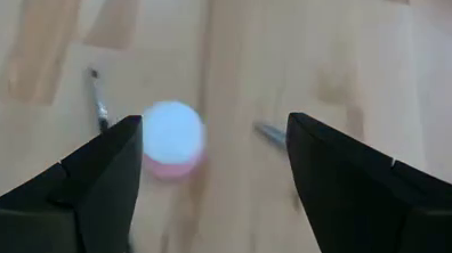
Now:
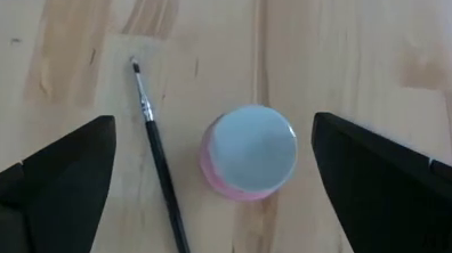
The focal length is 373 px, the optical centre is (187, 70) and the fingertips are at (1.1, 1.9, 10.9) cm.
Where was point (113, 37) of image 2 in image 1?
[76, 46]
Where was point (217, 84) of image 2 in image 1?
[162, 92]
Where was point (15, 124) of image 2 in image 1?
out of view
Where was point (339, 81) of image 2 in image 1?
[265, 94]
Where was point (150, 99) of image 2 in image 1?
[104, 101]
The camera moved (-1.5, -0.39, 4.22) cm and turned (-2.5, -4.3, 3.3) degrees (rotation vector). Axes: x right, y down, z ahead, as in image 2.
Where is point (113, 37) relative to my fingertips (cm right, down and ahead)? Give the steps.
Same point in image 1: (76, 46)
Lens distortion: small
Corrected for the turn = (76, 46) rotated by (2.5, 4.3, -3.3) degrees = (104, 36)
Parallax in x = 104 - 113 = -9 px, too small to triangulate
Depth by eye ~ 23.4 cm
Right of the camera = (x - centre x) * depth / focal length = (113 - 187) * 23.4 / 373 = -4.6 cm
Down from the camera = (y - centre y) * depth / focal length = (37 - 70) * 23.4 / 373 = -2.1 cm
From the fingertips = (right, down, depth) - fingertips = (-4.6, -2.1, 23.4) - (1.1, 1.9, 10.9) = (-5.7, -4.0, 12.5) cm
Would the fingertips close on that exact spot? no
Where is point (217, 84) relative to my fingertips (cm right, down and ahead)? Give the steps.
Same point in image 1: (162, 92)
Lens distortion: small
Corrected for the turn = (162, 92) rotated by (2.5, 4.3, -3.3) degrees = (191, 76)
Parallax in x = 191 - 217 = -26 px
Pixels from centre = 191 - 187 = 4 px
Depth = (focal length * move right - pixels from centre * move ahead) / parallax = (373 * (-1.5) - 4 * 4.22) / (-26) = (-559.5 - 16.88) / (-26) = -576.38 / (-26) = 22.2 cm
Right of the camera = (x - centre x) * depth / focal length = (217 - 187) * 22.2 / 373 = 1.8 cm
Down from the camera = (y - centre y) * depth / focal length = (84 - 70) * 22.2 / 373 = 0.8 cm
From the fingertips = (right, down, depth) - fingertips = (1.8, 0.8, 22.2) - (1.1, 1.9, 10.9) = (0.7, -1.1, 11.3) cm
Would the fingertips close on that exact spot? no
